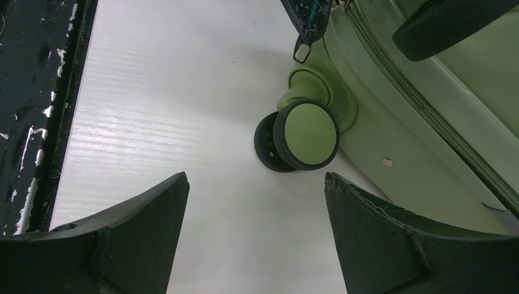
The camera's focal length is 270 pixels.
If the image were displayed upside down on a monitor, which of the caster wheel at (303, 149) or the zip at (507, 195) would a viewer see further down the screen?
the caster wheel
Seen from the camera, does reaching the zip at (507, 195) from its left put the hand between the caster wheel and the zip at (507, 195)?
yes
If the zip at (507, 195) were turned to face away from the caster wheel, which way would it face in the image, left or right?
right
